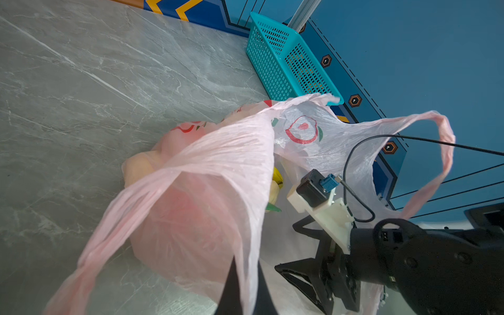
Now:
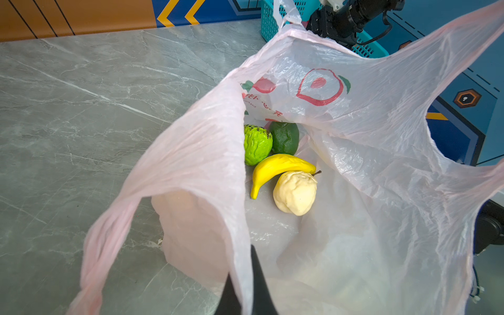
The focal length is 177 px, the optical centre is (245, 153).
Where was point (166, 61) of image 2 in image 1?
[150, 45]
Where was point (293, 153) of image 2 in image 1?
hidden
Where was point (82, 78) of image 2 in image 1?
[42, 30]
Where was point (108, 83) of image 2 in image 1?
[76, 45]
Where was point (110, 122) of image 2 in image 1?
[71, 88]
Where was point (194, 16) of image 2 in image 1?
[185, 12]
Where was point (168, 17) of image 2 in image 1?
[158, 3]
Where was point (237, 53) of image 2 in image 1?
[222, 61]
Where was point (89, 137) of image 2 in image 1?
[40, 98]
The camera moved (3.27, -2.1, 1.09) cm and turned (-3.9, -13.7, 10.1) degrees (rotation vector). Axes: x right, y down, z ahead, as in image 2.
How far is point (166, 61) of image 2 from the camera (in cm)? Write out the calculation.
Match in image 1: (150, 45)
Lens distortion: small, but non-square pixels can throw off triangulation
Depth by eye: about 45.1 cm
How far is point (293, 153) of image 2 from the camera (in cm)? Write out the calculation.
Match in image 1: hidden, so can't triangulate
Depth by eye: about 35.5 cm
